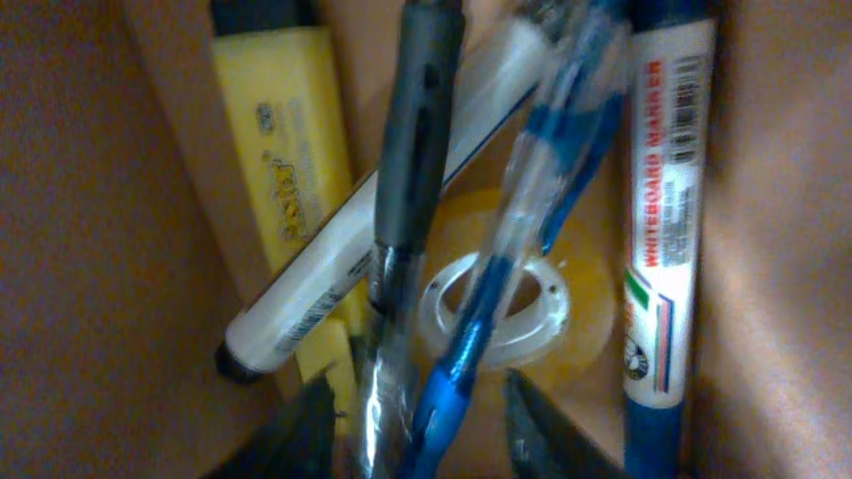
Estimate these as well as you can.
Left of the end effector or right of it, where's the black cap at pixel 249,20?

left

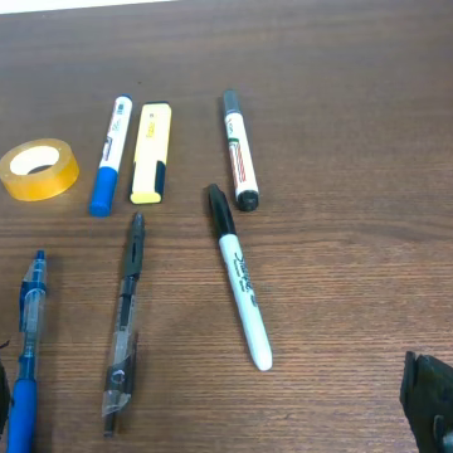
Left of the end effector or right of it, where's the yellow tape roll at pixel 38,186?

left

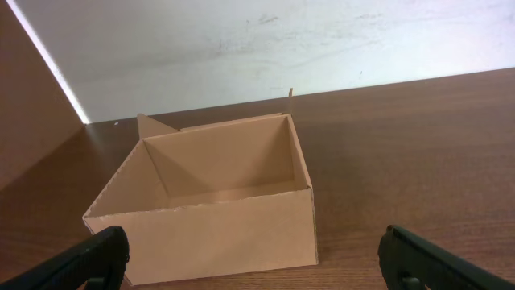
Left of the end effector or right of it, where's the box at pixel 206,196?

left

